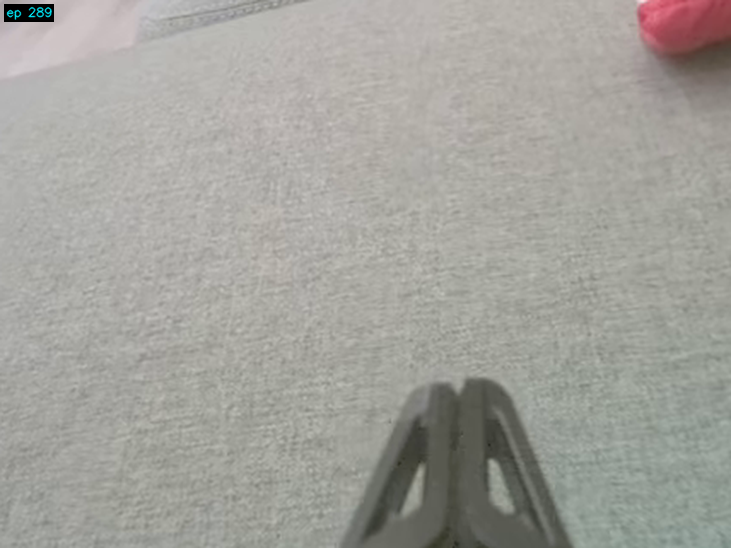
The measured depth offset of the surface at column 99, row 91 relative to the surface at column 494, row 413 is 270 mm.
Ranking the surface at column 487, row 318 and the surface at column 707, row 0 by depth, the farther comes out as the surface at column 707, row 0.
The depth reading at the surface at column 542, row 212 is 208 mm.
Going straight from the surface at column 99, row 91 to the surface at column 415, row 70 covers 146 mm.
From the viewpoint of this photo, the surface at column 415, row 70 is 288 mm away.
